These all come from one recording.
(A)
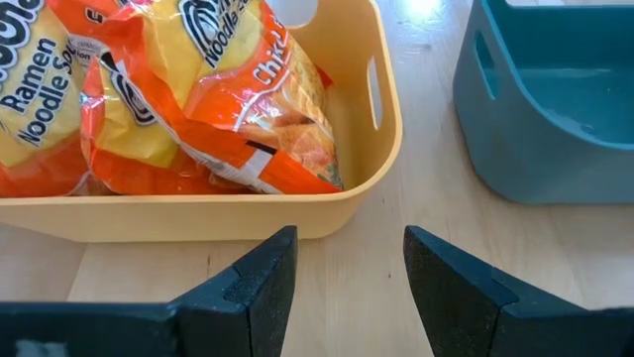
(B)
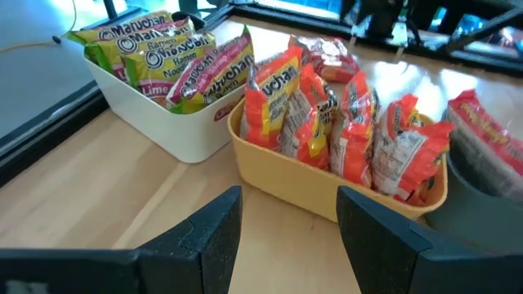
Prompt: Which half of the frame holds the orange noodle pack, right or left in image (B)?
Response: Right.

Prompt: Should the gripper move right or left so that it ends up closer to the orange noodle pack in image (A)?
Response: Left.

